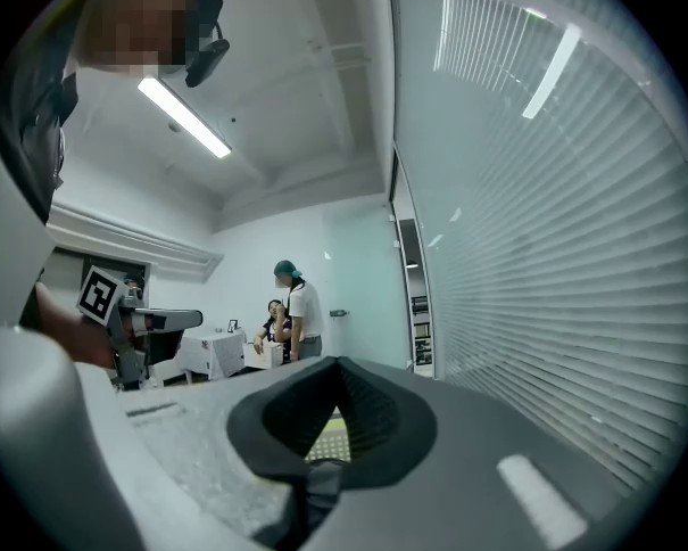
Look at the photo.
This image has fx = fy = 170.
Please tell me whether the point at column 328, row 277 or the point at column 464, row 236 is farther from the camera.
the point at column 328, row 277
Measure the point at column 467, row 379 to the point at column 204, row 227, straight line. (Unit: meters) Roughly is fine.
4.1m
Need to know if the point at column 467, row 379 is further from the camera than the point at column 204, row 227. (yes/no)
no
